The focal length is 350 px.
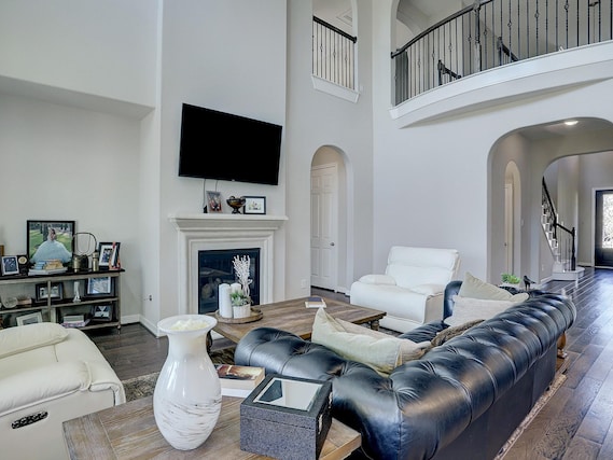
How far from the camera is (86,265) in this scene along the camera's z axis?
3799mm

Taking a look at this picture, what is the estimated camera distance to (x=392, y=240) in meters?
5.98

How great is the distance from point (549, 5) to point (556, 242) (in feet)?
15.6

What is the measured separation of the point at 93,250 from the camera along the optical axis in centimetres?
401

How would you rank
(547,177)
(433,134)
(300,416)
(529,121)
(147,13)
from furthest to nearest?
(547,177) > (433,134) > (529,121) > (147,13) > (300,416)

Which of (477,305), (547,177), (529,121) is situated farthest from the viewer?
(547,177)

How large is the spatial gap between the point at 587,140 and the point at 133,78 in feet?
24.2

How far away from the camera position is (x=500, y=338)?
5.15 ft

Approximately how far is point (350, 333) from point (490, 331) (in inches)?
25.5

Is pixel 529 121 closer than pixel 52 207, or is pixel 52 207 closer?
pixel 52 207

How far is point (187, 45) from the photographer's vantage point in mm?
3843

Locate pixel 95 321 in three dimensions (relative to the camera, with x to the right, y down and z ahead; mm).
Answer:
(-2317, 1005, 3763)

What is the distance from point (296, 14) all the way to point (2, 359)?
511 centimetres

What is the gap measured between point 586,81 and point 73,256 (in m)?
5.91

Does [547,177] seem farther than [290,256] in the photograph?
Yes

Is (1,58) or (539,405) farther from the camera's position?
(1,58)

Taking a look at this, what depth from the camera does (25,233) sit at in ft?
11.8

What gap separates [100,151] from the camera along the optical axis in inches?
160

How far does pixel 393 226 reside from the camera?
19.5 feet

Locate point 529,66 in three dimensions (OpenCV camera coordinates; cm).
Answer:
(259, -190, 420)

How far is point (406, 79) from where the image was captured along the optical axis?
249 inches

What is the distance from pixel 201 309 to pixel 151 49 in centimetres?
295

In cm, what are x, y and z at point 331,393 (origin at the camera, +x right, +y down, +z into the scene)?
(7, 47, 102)
